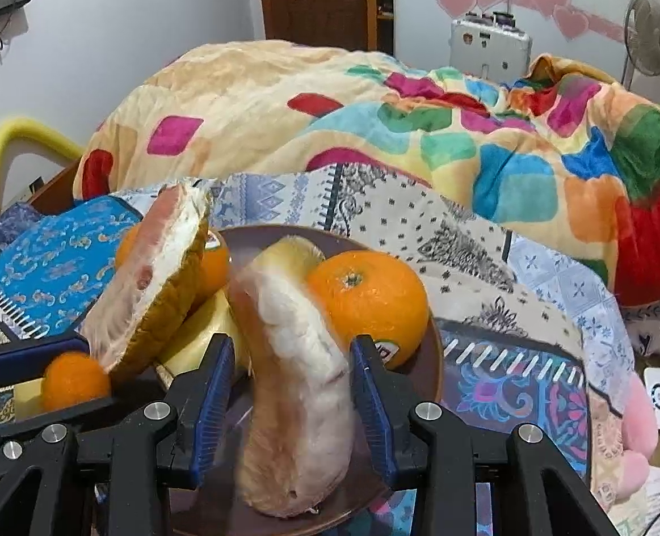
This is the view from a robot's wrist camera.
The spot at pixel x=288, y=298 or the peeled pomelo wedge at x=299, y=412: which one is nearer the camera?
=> The peeled pomelo wedge at x=299, y=412, it seems.
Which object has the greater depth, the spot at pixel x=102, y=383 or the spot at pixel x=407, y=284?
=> The spot at pixel x=407, y=284 is the farther one.
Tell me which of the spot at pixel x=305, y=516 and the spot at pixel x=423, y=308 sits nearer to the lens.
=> The spot at pixel x=305, y=516 is nearer the lens.
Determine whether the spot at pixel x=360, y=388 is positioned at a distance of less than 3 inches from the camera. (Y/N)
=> N.
